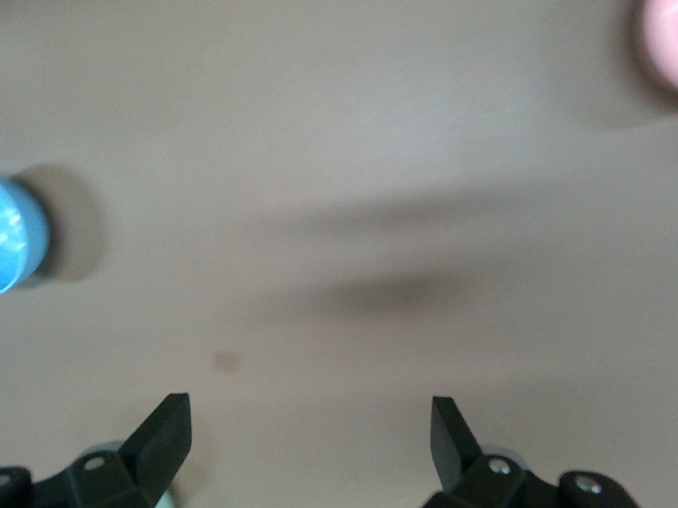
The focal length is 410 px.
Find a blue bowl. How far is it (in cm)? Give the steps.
Location: (24, 227)
Opposite edges: (24, 188), (24, 278)
Size in the image = 278 − 188 = 90 px
Actual size ≈ 10.0 cm
Depth = focal length × actual size ÷ size in the image = 410 × 10.0 ÷ 90 = 45.6 cm
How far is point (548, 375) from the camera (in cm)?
40.7
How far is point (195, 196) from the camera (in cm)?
42.8
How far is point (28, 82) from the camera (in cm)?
43.1
